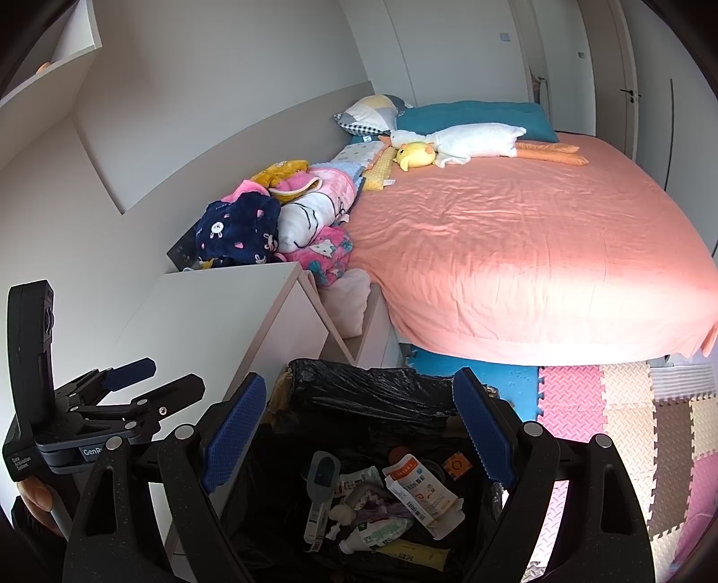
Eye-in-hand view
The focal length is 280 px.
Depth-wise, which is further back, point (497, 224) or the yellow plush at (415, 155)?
Comparing how far point (497, 224) and the yellow plush at (415, 155) are from the camera, the farther is the yellow plush at (415, 155).

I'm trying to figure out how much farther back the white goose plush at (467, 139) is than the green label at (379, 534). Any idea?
The depth of the white goose plush at (467, 139) exceeds that of the green label at (379, 534) by 0.822 metres.

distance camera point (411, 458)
Point (411, 458) lies at roughly 0.386 metres from the camera.

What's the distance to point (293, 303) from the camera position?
Measured from the camera, point (293, 303) is 0.437 metres away.

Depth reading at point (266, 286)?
Seen from the camera, point (266, 286) lies at a depth of 0.422 metres.

